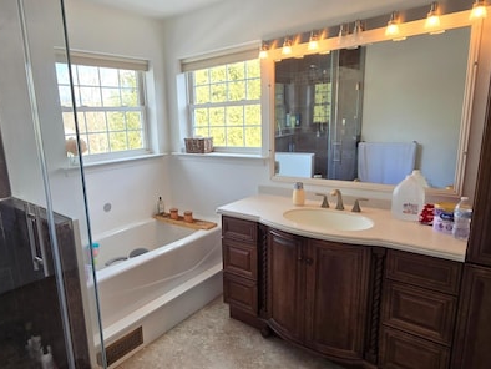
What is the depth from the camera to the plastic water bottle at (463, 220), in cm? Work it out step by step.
Edges: (464, 196), (459, 238)
Real span across the view ≈ 18.9 cm
Span in the image = √((464 − 459)² + (238 − 196)²) = 42 px
Focal length ≈ 320 px
Distance from the camera = focal length × real span ÷ span in the image = 320 × 18.9 ÷ 42 = 144.0 cm
